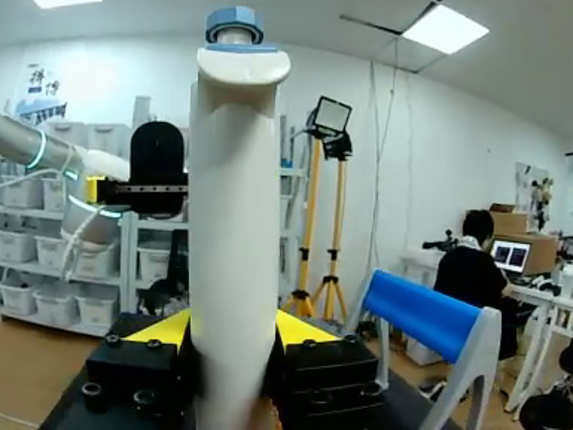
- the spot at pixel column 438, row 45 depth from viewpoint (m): 2.30
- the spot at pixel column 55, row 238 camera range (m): 1.73
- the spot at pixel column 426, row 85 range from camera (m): 3.05
